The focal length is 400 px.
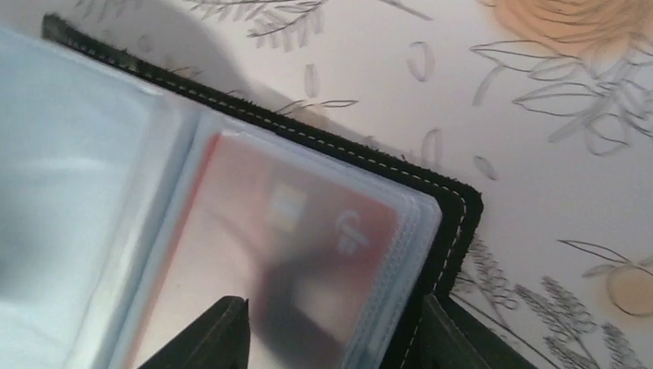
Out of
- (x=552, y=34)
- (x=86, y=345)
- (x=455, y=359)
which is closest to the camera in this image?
(x=455, y=359)

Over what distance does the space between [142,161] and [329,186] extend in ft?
0.173

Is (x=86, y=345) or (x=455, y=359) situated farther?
(x=86, y=345)

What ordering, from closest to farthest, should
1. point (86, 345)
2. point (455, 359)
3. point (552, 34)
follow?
point (455, 359) < point (552, 34) < point (86, 345)

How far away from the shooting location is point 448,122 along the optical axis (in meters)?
0.101

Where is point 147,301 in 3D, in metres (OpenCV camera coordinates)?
(-0.051, 0.033, 0.113)

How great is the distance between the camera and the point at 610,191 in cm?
9.0

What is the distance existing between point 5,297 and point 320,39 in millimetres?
120

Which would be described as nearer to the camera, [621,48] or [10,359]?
[621,48]

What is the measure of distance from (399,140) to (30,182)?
107 millimetres

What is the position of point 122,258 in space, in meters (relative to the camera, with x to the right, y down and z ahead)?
(-0.057, 0.021, 0.112)

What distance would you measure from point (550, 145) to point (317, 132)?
0.059 metres

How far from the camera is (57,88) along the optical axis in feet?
0.371

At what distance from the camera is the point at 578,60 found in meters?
0.093

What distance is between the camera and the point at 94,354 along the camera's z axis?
0.377 ft

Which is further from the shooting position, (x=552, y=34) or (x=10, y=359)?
(x=10, y=359)

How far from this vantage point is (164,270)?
11.1 cm

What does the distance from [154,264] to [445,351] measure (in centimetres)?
8.0

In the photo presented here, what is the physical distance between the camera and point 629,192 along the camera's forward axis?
0.089 meters

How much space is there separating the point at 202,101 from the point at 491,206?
8.8cm

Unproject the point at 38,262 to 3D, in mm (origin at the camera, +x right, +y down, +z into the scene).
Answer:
(-84, 23, 117)

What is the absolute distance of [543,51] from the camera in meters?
0.095

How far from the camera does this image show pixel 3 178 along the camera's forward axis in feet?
0.382
